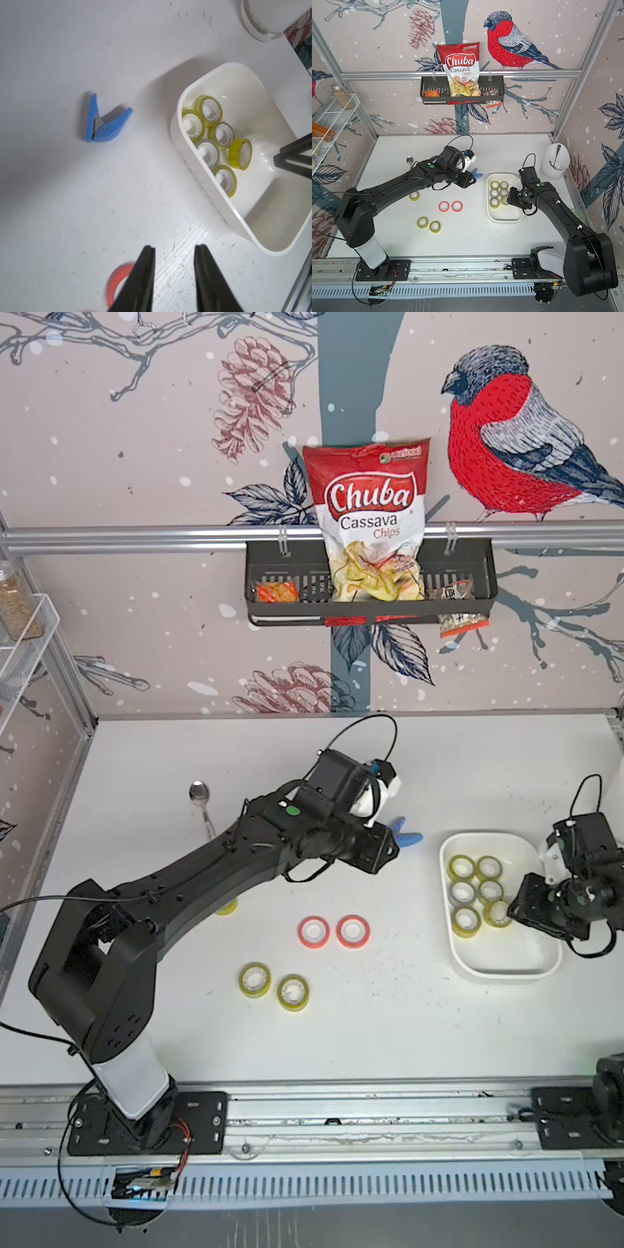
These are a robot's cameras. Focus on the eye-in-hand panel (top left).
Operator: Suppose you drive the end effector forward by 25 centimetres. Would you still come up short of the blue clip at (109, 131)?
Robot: No
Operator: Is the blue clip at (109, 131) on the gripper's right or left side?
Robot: left
